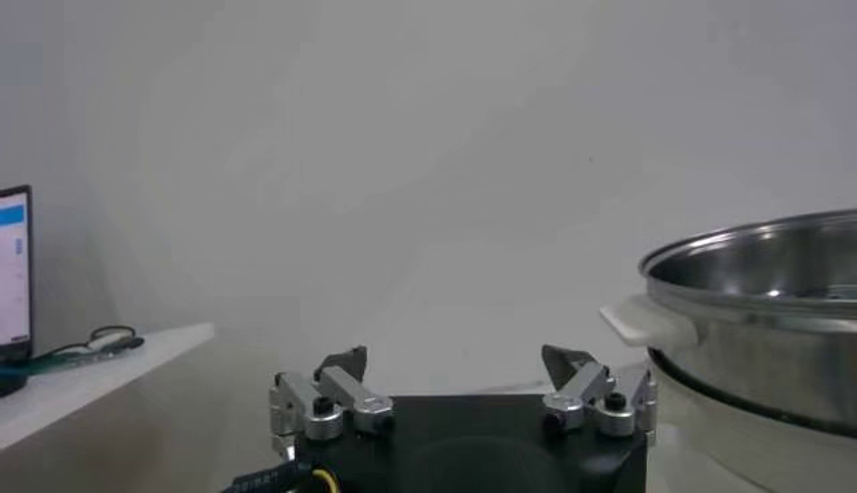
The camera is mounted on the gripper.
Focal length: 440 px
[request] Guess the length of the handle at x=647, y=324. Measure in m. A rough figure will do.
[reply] 0.06 m
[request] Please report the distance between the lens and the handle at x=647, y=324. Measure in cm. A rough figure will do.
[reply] 30 cm
